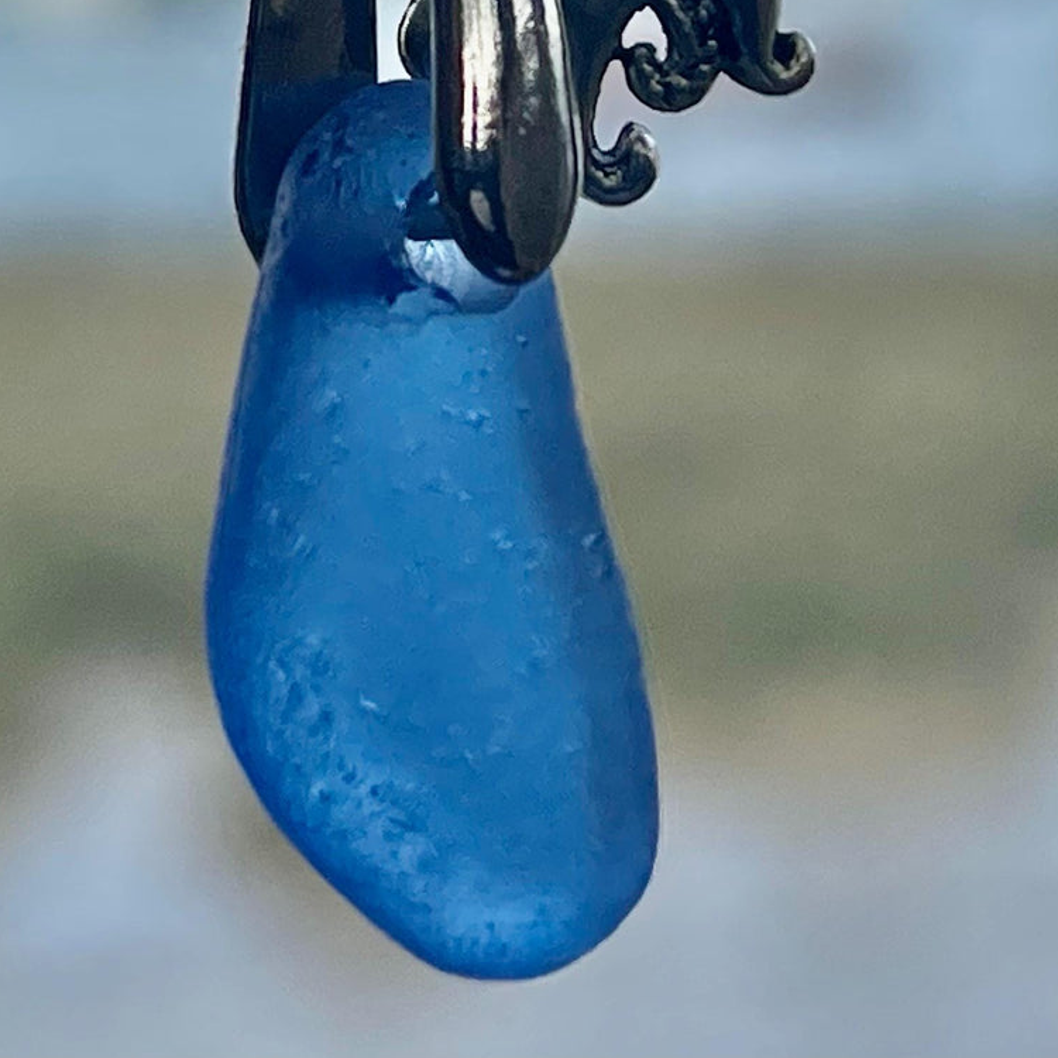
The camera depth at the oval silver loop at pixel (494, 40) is 9.3 cm.
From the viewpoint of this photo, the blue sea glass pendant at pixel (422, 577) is 10.3 cm away.
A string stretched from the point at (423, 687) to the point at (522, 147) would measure 1.8 cm.
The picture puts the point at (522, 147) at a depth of 9.2 cm.
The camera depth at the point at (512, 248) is 9.3 cm.
